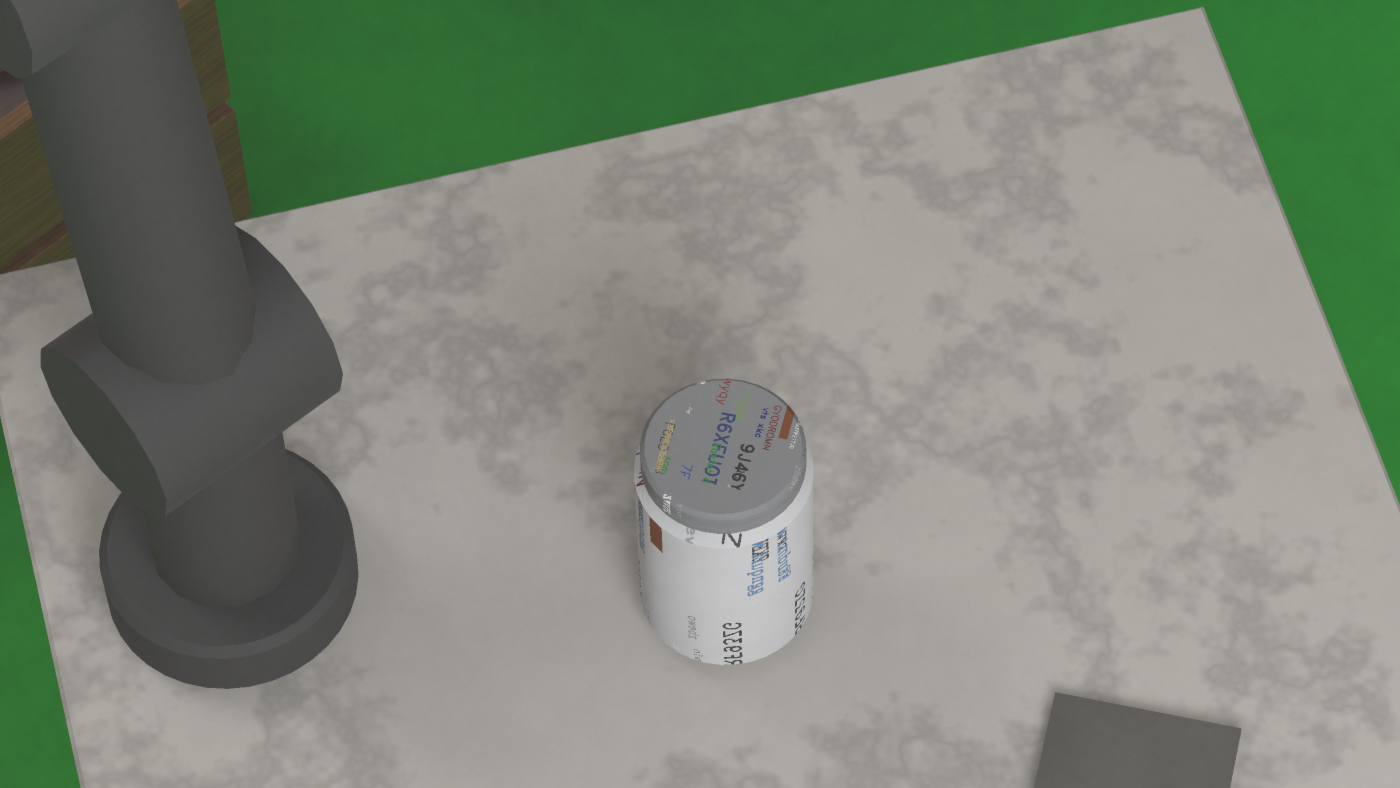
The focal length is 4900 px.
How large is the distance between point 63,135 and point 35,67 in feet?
0.259

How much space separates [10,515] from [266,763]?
94.5 cm

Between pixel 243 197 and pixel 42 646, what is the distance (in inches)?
13.00

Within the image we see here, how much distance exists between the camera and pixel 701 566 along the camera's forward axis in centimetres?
208.3

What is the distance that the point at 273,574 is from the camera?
2135mm

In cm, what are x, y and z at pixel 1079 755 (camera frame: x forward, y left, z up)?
(212.8, -16.5, -15.7)

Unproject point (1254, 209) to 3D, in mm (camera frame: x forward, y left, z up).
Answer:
(2285, -259, 86)

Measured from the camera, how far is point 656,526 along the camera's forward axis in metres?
2.078

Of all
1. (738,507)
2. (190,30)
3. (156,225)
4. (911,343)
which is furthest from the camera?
(190,30)

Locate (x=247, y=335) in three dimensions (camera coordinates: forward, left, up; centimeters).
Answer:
(199.9, 18.5, 2.4)

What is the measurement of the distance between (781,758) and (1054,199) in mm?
322

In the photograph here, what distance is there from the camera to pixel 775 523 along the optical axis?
2.071 m

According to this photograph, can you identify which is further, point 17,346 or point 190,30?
point 190,30

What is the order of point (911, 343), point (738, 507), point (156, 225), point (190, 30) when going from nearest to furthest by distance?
point (156, 225)
point (738, 507)
point (911, 343)
point (190, 30)

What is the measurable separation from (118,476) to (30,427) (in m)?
0.199

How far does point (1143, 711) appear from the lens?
2139 millimetres

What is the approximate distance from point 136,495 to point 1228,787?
487mm

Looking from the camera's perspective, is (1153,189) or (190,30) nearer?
(1153,189)

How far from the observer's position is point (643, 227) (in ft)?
7.500

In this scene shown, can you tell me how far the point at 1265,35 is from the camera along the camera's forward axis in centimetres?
322.9

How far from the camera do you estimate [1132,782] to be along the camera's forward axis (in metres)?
2.120

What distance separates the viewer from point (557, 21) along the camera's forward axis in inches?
127.78
